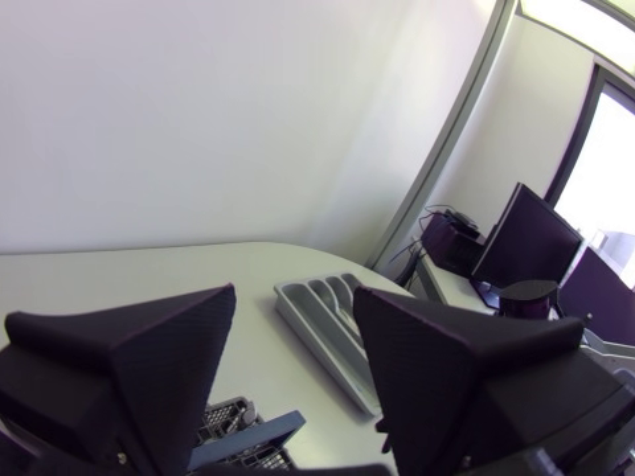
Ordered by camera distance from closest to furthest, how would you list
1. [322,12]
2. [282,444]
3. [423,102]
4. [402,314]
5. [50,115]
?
[402,314], [282,444], [50,115], [322,12], [423,102]

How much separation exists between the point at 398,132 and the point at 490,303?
0.90 m

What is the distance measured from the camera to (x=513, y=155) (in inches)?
69.81

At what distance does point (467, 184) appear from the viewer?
200.4 centimetres

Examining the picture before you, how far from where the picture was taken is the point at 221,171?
0.68 metres

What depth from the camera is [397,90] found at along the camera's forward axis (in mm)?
936

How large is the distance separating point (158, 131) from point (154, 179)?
0.11 m

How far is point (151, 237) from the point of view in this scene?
645mm

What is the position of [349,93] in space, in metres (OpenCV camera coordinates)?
(0.101, -0.420, 0.801)

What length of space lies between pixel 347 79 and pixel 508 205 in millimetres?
834

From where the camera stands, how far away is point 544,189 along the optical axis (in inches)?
66.56

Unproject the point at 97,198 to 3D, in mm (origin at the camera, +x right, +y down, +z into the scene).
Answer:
(-452, -73, 493)

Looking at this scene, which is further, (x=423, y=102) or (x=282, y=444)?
(x=423, y=102)

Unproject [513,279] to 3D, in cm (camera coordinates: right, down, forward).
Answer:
(93.5, 21.3, 119.8)

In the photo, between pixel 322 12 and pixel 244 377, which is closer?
pixel 244 377

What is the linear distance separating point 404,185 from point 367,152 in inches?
17.16

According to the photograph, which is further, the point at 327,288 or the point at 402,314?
the point at 327,288

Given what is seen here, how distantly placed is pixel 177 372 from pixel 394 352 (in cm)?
5.6

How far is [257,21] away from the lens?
49.5 centimetres

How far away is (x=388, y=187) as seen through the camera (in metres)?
1.28

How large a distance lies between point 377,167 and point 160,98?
848 mm

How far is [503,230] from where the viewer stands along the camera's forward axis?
109.2 cm

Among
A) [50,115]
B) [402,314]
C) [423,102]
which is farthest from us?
[423,102]
